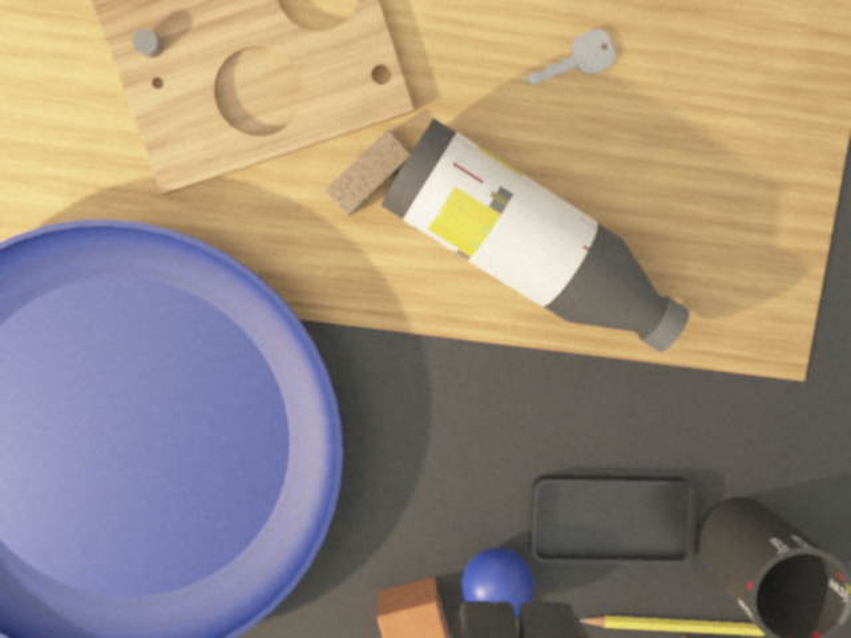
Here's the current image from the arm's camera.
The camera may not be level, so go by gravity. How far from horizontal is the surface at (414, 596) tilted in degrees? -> 90
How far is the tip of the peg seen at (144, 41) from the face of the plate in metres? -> 0.013
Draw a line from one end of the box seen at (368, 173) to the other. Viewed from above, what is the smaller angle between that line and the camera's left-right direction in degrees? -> 44
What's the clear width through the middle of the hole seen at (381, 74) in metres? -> 0.012
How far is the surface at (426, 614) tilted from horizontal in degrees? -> 1
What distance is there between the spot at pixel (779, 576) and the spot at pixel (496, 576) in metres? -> 0.177
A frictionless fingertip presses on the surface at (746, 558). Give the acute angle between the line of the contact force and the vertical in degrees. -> 89
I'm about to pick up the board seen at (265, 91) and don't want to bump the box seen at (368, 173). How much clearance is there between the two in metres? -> 0.006
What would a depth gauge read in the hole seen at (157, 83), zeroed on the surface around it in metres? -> 0.007
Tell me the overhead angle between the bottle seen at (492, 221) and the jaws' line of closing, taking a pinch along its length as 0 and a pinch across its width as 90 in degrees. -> 32
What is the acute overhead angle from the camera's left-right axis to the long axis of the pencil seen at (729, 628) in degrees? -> 4
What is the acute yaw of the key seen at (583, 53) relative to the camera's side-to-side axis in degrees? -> 23
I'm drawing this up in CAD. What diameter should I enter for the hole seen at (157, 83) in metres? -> 0.007
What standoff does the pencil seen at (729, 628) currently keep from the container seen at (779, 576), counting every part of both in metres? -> 0.028
